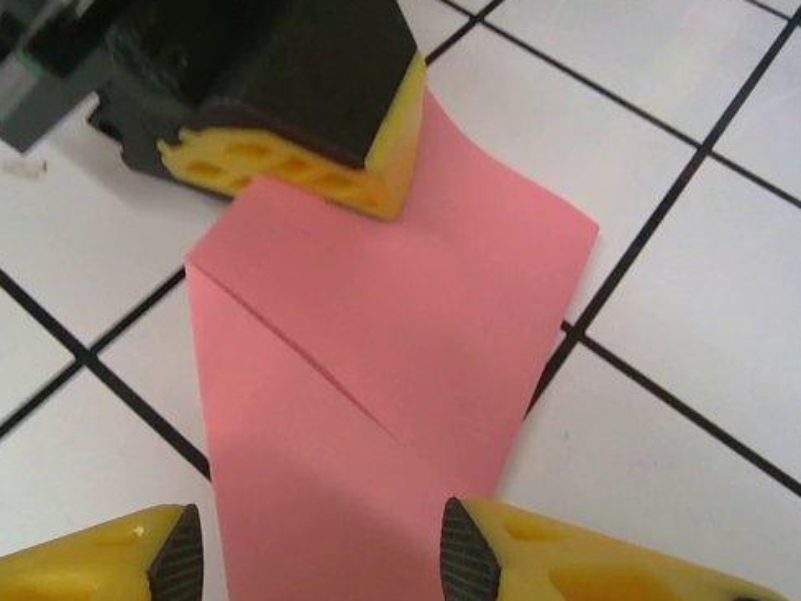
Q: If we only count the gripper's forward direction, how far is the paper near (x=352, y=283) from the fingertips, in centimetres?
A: approx. 9.7 centimetres
